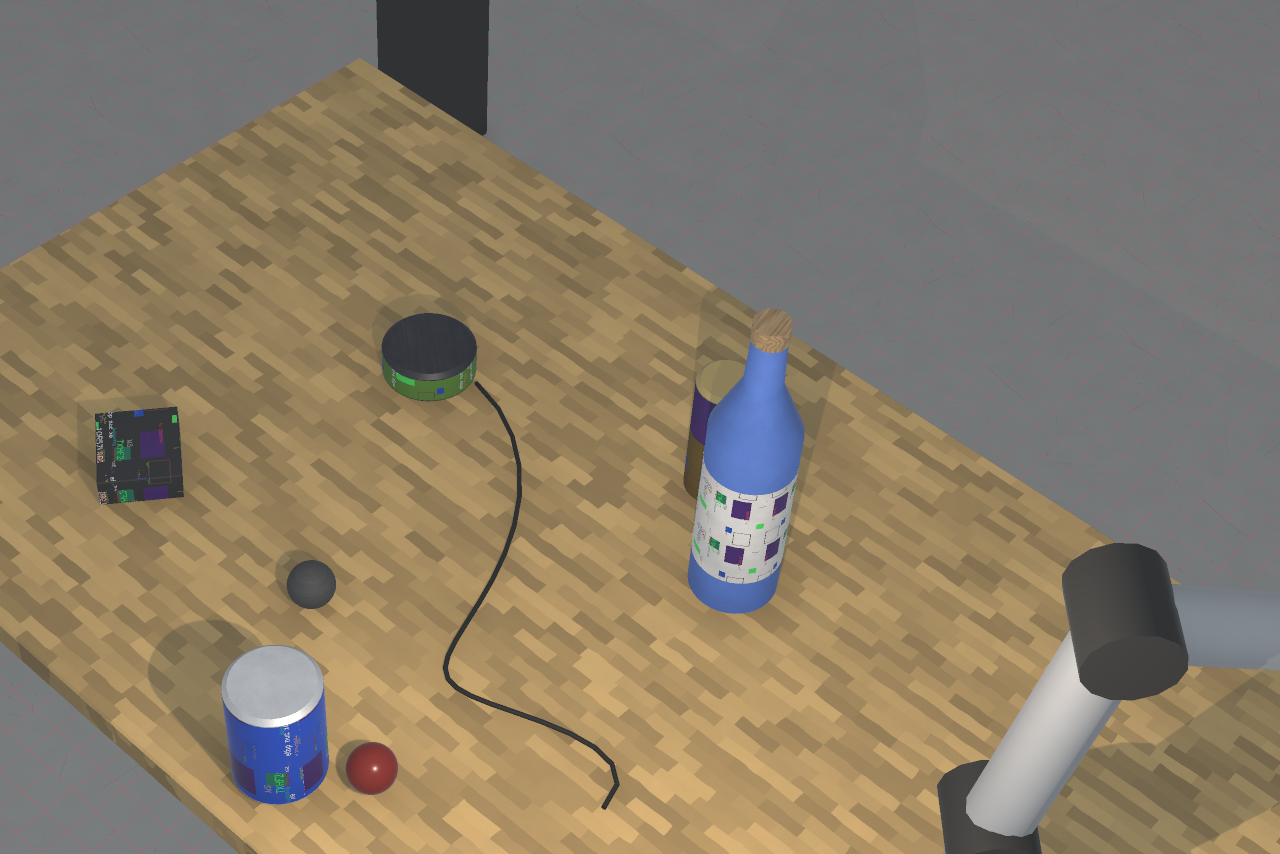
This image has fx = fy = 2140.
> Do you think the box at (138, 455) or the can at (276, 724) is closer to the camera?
The can
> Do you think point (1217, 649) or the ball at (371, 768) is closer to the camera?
Point (1217, 649)
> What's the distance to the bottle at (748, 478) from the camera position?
5.4 ft
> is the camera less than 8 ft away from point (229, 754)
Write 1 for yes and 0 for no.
1
